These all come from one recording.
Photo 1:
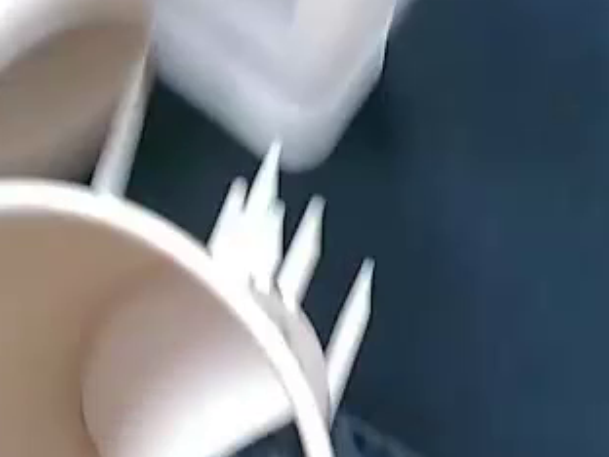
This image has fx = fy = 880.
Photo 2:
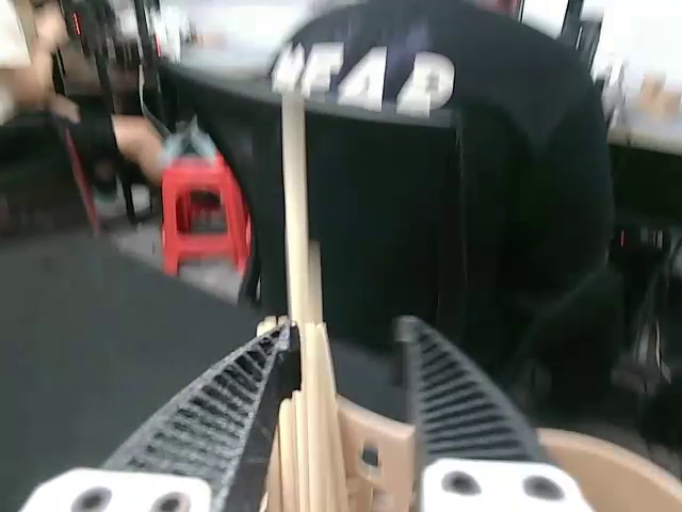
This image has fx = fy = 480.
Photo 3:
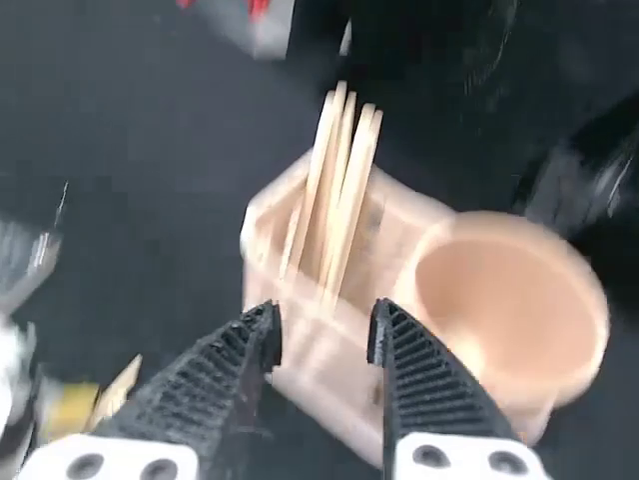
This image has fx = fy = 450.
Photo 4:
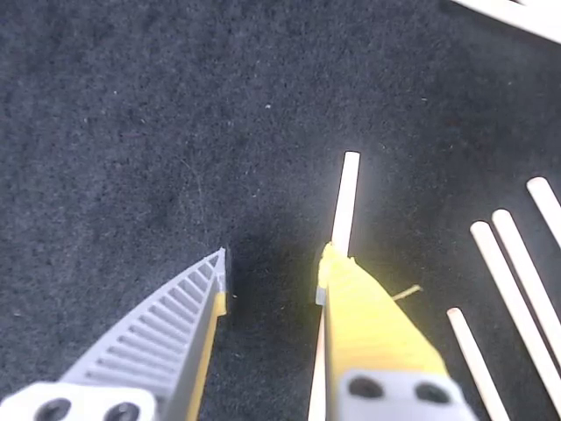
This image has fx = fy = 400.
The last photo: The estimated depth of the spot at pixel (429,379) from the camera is 73 mm.
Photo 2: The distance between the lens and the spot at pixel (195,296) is 468 mm.
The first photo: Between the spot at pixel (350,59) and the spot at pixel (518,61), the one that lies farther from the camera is the spot at pixel (518,61).
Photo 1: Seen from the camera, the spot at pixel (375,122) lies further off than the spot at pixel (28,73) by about 53 mm.
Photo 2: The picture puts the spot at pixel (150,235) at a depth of 1774 mm.
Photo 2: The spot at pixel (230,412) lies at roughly 92 mm from the camera.
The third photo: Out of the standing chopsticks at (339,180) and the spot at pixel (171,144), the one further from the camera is the spot at pixel (171,144).
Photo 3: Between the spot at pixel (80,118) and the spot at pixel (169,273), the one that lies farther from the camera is the spot at pixel (80,118).
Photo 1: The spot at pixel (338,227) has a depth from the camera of 316 mm.
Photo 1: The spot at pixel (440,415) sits 302 mm from the camera.
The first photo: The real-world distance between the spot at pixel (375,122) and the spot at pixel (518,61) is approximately 70 mm.
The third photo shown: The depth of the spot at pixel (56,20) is 443 mm.
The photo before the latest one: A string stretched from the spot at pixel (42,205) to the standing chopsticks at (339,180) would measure 253 mm.
